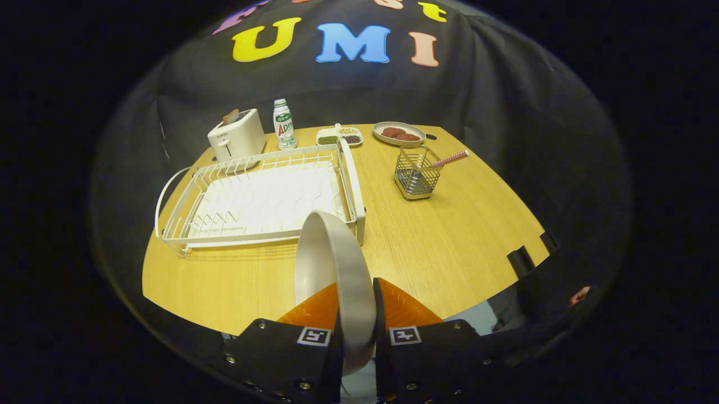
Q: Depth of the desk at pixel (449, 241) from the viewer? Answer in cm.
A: 29.9
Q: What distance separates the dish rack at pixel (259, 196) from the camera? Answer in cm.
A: 36.6
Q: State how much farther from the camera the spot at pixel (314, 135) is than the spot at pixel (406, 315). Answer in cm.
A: 53.3
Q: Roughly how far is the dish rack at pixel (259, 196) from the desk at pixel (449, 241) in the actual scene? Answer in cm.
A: 40.6
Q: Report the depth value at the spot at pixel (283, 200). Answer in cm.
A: 36.3
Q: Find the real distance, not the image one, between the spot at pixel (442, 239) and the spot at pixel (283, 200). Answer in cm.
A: 32.6
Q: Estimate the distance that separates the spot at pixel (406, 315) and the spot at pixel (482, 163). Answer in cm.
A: 65.3
